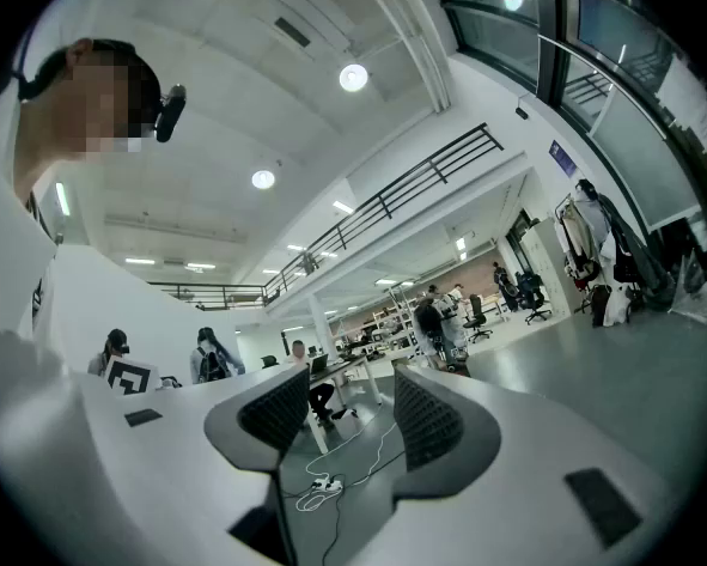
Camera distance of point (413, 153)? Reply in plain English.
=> Along the camera's viewing axis, point (413, 153) is 343 centimetres out.
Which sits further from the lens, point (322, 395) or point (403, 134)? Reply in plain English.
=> In this photo, of point (403, 134) and point (322, 395), the more distant one is point (403, 134).
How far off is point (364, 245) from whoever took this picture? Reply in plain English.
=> Seen from the camera, point (364, 245) lies at a depth of 379 centimetres.
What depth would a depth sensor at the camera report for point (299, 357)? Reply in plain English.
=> Seen from the camera, point (299, 357) lies at a depth of 252 centimetres.
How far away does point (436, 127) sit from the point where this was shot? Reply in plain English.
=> The estimated depth of point (436, 127) from the camera is 309 centimetres.
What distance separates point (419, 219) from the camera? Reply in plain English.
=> Looking through the camera, point (419, 219) is about 318 centimetres away.
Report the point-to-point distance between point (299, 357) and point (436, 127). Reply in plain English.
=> Straight-line distance, point (299, 357) to point (436, 127): 534 centimetres.
